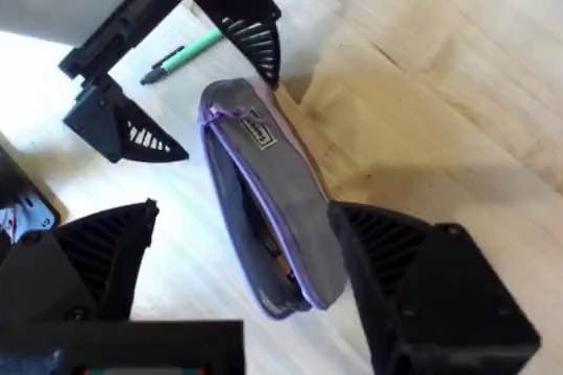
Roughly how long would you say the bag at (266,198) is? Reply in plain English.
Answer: Probably 22.0 cm.
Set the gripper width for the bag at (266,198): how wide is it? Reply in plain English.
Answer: Maybe 8.8 cm.
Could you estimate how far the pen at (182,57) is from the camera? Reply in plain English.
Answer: That's 41.1 cm.
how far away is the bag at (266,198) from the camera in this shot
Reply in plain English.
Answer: That's 30.0 cm.
